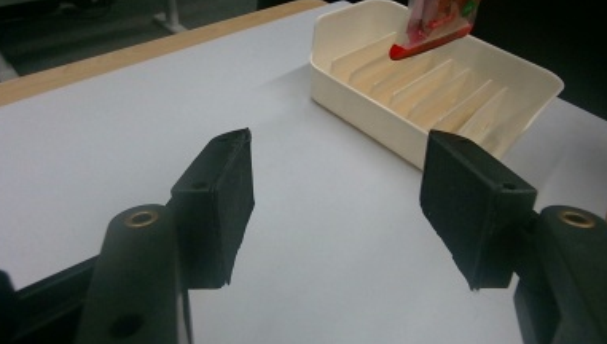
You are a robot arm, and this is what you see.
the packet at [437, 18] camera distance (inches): 11.8
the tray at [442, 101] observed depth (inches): 15.0
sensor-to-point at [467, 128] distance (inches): 13.1
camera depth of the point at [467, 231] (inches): 3.3
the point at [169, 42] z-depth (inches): 19.9
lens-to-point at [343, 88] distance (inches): 14.0
